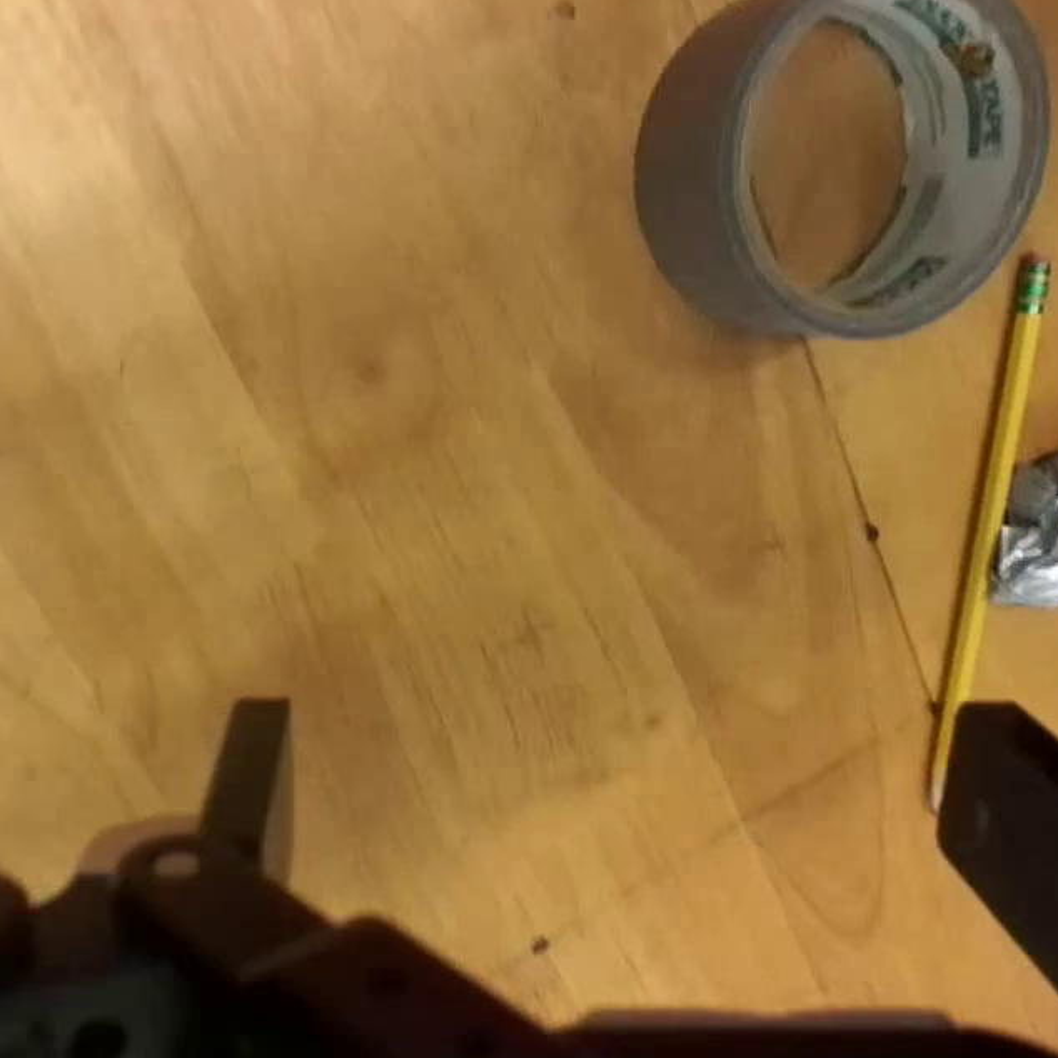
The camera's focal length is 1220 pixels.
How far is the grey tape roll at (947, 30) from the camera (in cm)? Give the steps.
Real size ≈ 10.2 cm
Edge pixels: (636, 152), (1045, 152)
Size in the image = 1045 - 636 = 409 px
Distance = focal length × real size / size in the image = 1220 × 10.2 / 409 = 30.4 cm
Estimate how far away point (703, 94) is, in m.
0.305
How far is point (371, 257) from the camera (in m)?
0.328
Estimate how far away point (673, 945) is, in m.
0.409
